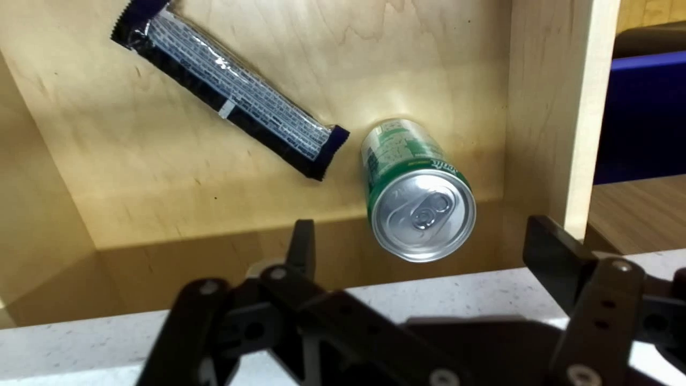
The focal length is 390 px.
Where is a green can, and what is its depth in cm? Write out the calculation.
Position in the image: (418, 188)
Edge pixels: (367, 195), (469, 184)
Span in the image = √((469 - 367)² + (195 - 184)²) = 103 px
Real span ≈ 5.2 cm
Depth = focal length × real span / span in the image = 390 × 5.2 / 103 = 19.7 cm
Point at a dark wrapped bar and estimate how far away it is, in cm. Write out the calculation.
Position in the image: (236, 95)
Edge pixels: (213, 109), (243, 65)
Span in the image = √((243 - 213)² + (109 - 65)²) = 53 px
Real span ≈ 3.5 cm
Depth = focal length × real span / span in the image = 390 × 3.5 / 53 = 25.8 cm
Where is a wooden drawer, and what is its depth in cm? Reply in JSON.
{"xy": [150, 183], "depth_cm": 30.1}
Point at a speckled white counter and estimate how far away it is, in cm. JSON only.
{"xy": [461, 295], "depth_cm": 17.6}
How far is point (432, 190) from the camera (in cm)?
20.1
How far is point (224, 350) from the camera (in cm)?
11.1
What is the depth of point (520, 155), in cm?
27.5
